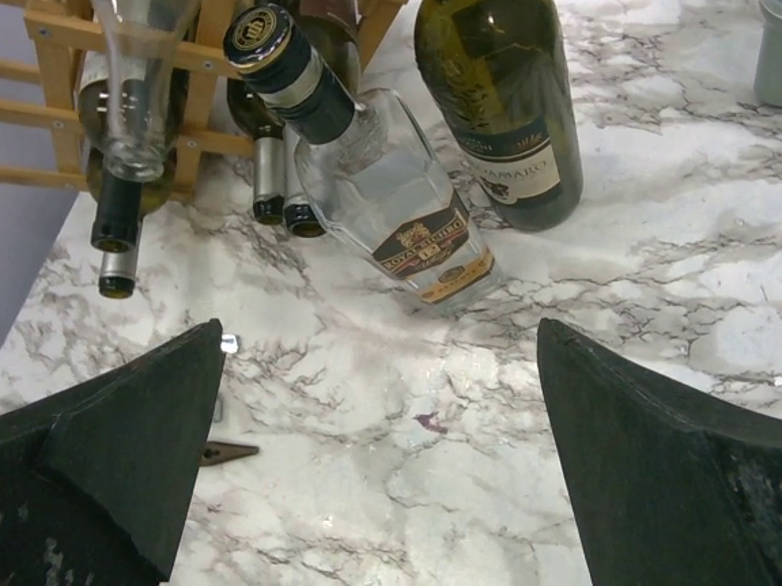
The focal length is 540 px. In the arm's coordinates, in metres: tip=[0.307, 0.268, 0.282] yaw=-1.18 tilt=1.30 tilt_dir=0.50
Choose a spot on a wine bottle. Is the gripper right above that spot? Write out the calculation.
Wine bottle: at (490, 42)
Spot straight below the gripper: (529, 428)
Offset right in the image ≈ 0.031 m (measured in the arm's xy plane; from this camera angle, the point appears left of the landing spot)
Offset up in the image ≈ 0.149 m
Image right, in the arm's axes = (cos(yaw), sin(yaw)) = (cos(-1.18), sin(-1.18)) = (0.381, -0.925)
Image up, in the arm's axes = (-sin(yaw), cos(yaw)) = (0.925, 0.381)
Move = offset right × image right + offset up × image up = 0.031 × (0.381, -0.925) + 0.149 × (0.925, 0.381) = (0.150, 0.028) m
New position = tip + move = (0.307, 0.268) + (0.150, 0.028) = (0.457, 0.296) m
Length of the move = √(0.150² + 0.028²) = 0.153 m
Lined up (within 0.02 m)? 0.153 ≥ 0.02, so no
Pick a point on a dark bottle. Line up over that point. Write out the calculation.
Dark bottle: at (248, 109)
Spot straight below the gripper: (529, 428)
Offset right in the image ≈ -0.193 m
Offset up in the image ≈ 0.262 m
Image right, in the arm's axes = (cos(yaw), sin(yaw)) = (cos(-1.18), sin(-1.18)) = (0.381, -0.925)
Image up, in the arm's axes = (-sin(yaw), cos(yaw)) = (0.925, 0.381)
Move = offset right × image right + offset up × image up = -0.193 × (0.381, -0.925) + 0.262 × (0.925, 0.381) = (0.169, 0.278) m
New position = tip + move = (0.307, 0.268) + (0.169, 0.278) = (0.476, 0.546) m
Length of the move = √(0.169² + 0.278²) = 0.325 m
Already lined up (within 0.02 m)? 0.325 ≥ 0.02, so no
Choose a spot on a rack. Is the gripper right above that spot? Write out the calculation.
Rack: at (57, 11)
Spot straight below the gripper: (529, 428)
Offset right in the image ≈ -0.243 m
Offset up in the image ≈ 0.255 m
Image right, in the arm's axes = (cos(yaw), sin(yaw)) = (cos(-1.18), sin(-1.18)) = (0.381, -0.925)
Image up, in the arm's axes = (-sin(yaw), cos(yaw)) = (0.925, 0.381)
Move = offset right × image right + offset up × image up = -0.243 × (0.381, -0.925) + 0.255 × (0.925, 0.381) = (0.143, 0.322) m
New position = tip + move = (0.307, 0.268) + (0.143, 0.322) = (0.450, 0.590) m
Length of the move = √(0.143² + 0.322²) = 0.352 m
Lined up (within 0.02 m)? 0.352 ≥ 0.02, so no
